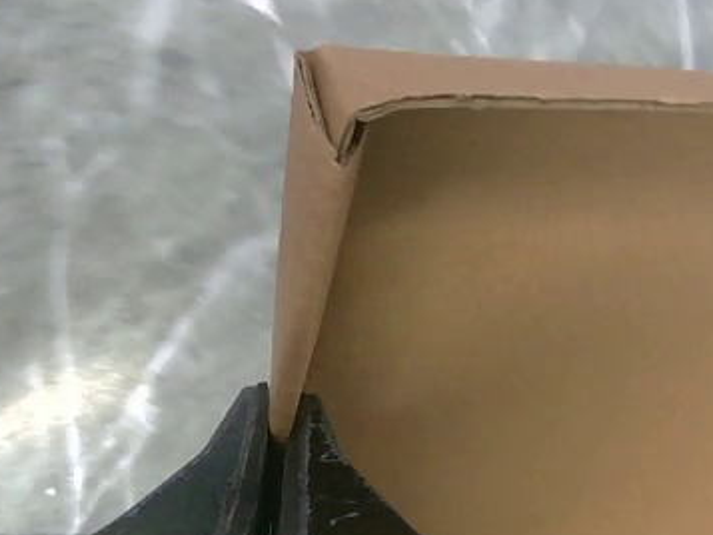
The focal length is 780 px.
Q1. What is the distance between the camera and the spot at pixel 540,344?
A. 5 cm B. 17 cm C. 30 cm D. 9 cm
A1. B.

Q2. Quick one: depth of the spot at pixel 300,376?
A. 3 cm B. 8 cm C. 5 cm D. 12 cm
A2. D.

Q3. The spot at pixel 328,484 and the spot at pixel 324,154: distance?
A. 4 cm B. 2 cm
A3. A.

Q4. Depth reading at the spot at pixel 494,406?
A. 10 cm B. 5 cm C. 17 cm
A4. C.

